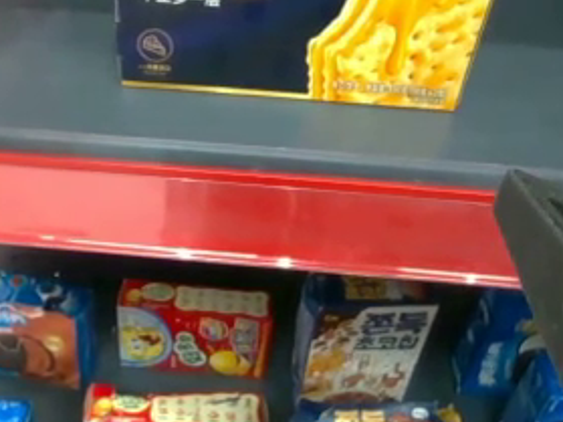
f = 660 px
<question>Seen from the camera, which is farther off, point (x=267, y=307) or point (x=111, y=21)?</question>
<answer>Point (x=267, y=307)</answer>
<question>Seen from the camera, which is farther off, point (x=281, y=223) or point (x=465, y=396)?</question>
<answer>Point (x=465, y=396)</answer>
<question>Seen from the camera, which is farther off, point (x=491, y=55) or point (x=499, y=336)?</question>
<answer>Point (x=499, y=336)</answer>
